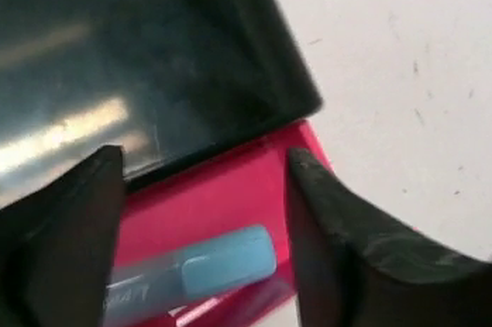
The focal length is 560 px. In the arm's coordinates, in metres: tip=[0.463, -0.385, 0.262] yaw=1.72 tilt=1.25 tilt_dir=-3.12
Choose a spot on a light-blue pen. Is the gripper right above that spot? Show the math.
Light-blue pen: pixel (145, 289)
Spot straight below the gripper: (155, 190)
Offset right in the picture ≈ 0.005 m
Offset up in the picture ≈ -0.033 m
Picture right, in the arm's axes = (cos(yaw), sin(yaw)) = (cos(1.72), sin(1.72)) = (-0.149, 0.989)
Picture up, in the arm's axes = (-sin(yaw), cos(yaw)) = (-0.989, -0.149)
Move = offset right × picture right + offset up × picture up = 0.005 × (-0.149, 0.989) + (-0.033) × (-0.989, -0.149) = (0.032, 0.010) m
Target = tip + move = (0.463, -0.385) + (0.032, 0.010) = (0.495, -0.375) m
Length of the move = √(0.032² + 0.010²) = 0.034 m
Lined up (within 0.02 m)? 0.034 ≥ 0.02, so no
